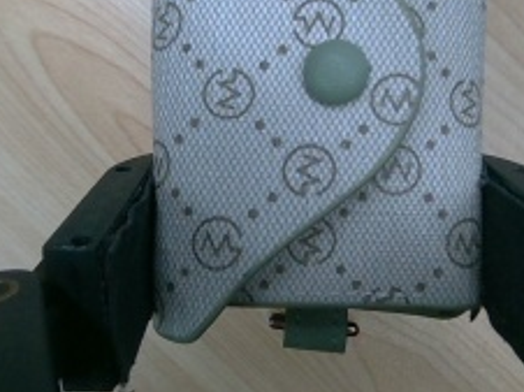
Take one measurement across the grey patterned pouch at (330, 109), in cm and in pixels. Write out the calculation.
Actual size: about 5.0 cm
Endpoints: (156, 109), (478, 109)
Size in the image = 478 - 156 = 322 px
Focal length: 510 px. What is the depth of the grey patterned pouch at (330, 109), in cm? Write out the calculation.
Depth = focal length * actual size / size in the image = 510 * 5.0 / 322 = 7.9 cm
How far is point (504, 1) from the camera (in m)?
0.176
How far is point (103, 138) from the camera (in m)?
0.168
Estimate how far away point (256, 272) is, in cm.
7.4
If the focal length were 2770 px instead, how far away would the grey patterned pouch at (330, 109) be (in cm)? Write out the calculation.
Depth = focal length * actual size / size in the image = 2770 * 5.0 / 322 = 43.0 cm
